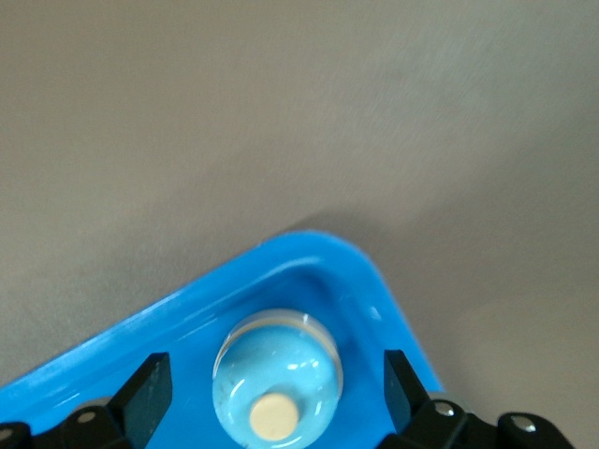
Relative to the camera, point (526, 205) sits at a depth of 18.3 cm.
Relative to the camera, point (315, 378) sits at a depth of 15.2 cm.
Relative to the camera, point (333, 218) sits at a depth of 18.5 cm.
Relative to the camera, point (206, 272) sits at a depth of 18.8 cm.
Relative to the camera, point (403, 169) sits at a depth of 18.3 cm.
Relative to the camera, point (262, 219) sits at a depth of 18.6 cm.
